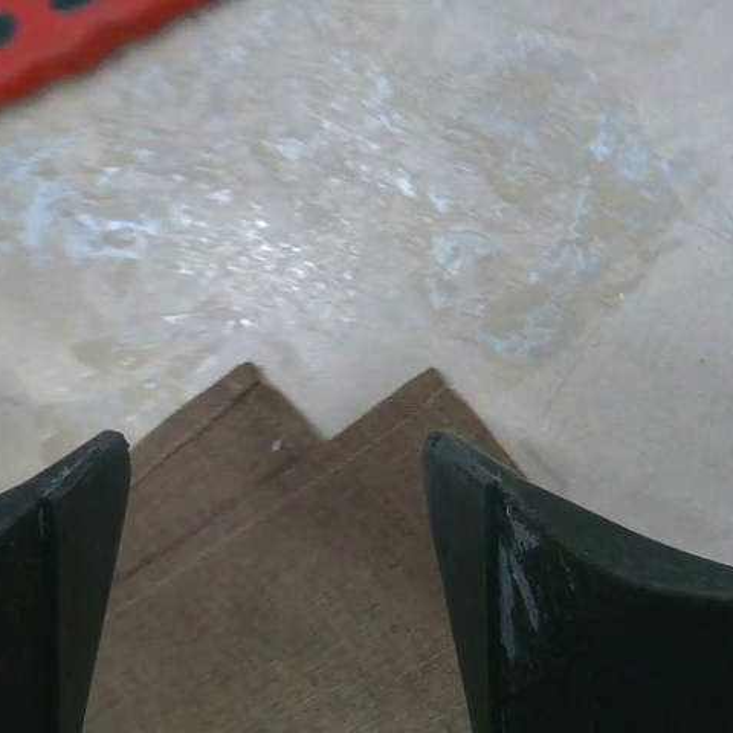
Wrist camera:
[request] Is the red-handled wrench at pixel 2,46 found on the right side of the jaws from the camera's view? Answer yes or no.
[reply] No
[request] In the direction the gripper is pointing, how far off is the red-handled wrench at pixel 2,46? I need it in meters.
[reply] Roughly 0.138m ahead of the tips.
